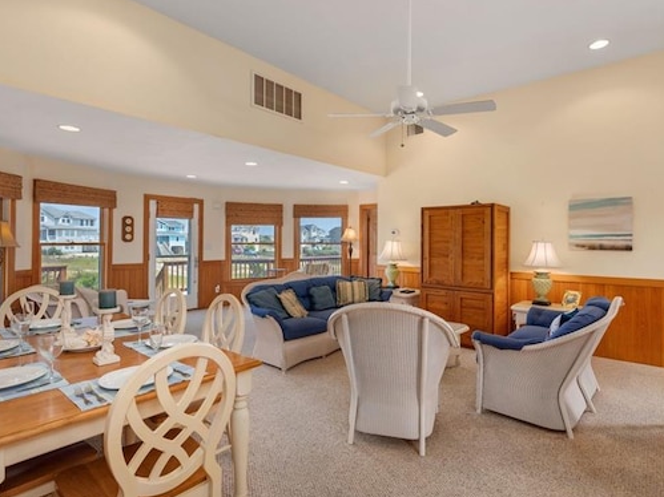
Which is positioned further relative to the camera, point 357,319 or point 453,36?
point 453,36

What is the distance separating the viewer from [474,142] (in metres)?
5.24

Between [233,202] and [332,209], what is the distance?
2055mm

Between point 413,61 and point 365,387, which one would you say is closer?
point 365,387

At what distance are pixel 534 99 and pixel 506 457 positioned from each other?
434 cm

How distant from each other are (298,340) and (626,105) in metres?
4.58

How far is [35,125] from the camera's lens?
11.5 ft

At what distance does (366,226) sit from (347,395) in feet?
15.8

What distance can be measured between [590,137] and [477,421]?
3.67 metres

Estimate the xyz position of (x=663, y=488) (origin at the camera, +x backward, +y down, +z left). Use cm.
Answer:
(-211, 135, -187)

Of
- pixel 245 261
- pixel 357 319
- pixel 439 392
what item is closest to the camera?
pixel 357 319

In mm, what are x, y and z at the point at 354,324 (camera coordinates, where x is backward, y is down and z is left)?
(-2414, 493, -148)

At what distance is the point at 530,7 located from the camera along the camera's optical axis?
310 centimetres

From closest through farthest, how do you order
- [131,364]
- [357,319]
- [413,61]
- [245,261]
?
1. [131,364]
2. [357,319]
3. [413,61]
4. [245,261]

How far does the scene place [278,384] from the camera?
3623 millimetres

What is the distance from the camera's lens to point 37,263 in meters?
5.24

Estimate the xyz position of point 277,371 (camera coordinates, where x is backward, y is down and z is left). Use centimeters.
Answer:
(-397, 130, 57)

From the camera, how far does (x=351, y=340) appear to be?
8.12 ft

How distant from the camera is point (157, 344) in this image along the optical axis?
215 cm

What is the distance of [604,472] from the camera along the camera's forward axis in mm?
2255

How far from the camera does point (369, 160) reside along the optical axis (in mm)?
5813

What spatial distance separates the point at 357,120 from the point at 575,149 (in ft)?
9.57
